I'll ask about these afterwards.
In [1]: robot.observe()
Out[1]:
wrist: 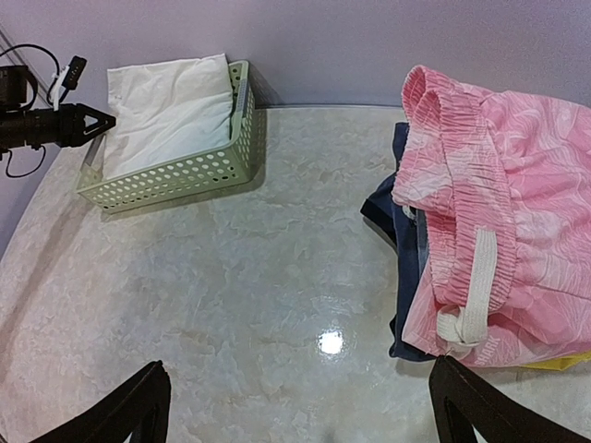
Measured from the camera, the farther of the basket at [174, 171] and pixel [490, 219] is the basket at [174, 171].
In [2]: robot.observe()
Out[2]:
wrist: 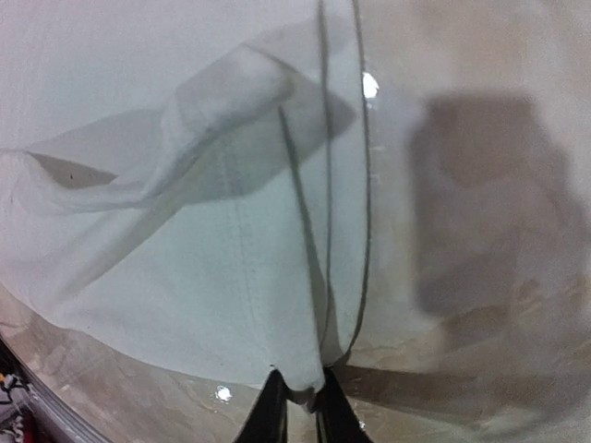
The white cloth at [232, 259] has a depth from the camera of 9.4 centimetres.
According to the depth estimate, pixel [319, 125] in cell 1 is 46.4 centimetres from the camera.
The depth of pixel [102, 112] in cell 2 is 10.3 centimetres.
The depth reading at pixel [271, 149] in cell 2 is 8.0 centimetres.
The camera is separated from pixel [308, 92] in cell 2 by 7.2 centimetres.
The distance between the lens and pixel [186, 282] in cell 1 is 37.4 centimetres.
